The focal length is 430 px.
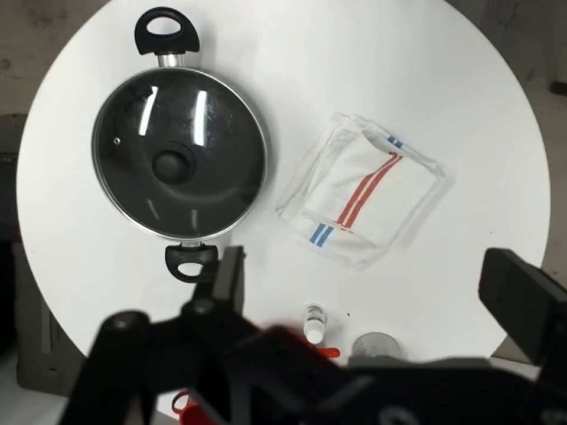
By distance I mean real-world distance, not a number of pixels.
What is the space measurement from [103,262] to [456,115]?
0.658 meters

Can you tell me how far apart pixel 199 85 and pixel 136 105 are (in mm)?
110

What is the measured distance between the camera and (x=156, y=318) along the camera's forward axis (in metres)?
0.836

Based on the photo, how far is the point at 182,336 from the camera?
0.111 metres

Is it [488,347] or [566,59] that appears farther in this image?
[566,59]

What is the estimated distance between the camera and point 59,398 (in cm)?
126.2

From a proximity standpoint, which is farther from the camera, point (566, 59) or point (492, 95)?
point (566, 59)

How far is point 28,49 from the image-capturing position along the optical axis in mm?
1368

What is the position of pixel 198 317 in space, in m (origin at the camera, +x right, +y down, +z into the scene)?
(-0.022, 0.027, 0.110)

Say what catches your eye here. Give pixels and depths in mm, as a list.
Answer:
- lid (220, 195): 696 mm

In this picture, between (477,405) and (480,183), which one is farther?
(480,183)

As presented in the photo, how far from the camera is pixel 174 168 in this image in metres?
0.546

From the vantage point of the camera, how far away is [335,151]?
25.32 inches

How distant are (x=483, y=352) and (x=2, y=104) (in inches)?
61.98

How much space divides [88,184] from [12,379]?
0.927 m

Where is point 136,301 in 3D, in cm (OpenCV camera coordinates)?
(-28.2, 17.0, 82.6)

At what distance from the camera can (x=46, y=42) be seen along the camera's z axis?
1354 mm

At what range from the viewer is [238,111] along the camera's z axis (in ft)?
2.033
